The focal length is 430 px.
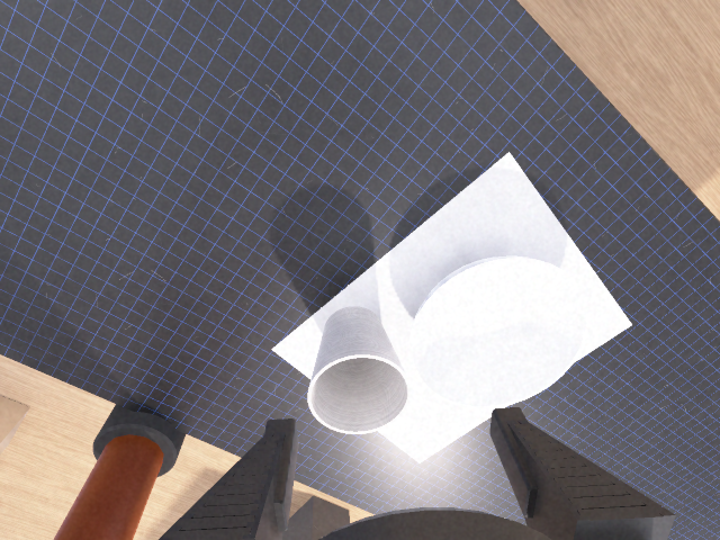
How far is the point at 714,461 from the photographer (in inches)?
23.20

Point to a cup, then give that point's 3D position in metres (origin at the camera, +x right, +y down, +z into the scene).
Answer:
[357, 380], at (-0.003, 0.111, 0.427)

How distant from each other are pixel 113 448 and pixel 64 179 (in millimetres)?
279

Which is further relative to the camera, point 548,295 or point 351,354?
point 548,295

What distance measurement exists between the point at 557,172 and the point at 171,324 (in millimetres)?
397

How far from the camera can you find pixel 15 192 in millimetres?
359

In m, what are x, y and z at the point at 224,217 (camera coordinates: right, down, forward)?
(-0.122, -0.047, 0.382)

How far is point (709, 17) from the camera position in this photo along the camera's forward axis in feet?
3.12

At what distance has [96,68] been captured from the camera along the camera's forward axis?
1.057 ft

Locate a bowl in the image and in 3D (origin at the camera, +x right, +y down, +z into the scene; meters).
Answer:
(498,332), at (0.149, 0.067, 0.456)

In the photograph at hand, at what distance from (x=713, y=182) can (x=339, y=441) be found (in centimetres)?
122.5

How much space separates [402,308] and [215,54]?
280mm

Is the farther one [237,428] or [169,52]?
[237,428]

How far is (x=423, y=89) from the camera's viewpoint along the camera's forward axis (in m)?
0.35

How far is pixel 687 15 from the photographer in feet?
3.10

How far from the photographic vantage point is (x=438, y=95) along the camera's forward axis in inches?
13.72

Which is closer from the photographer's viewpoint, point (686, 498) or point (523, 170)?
point (523, 170)

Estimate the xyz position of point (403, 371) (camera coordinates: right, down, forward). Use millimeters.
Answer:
(36, 84, 353)

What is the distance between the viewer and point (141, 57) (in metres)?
0.32
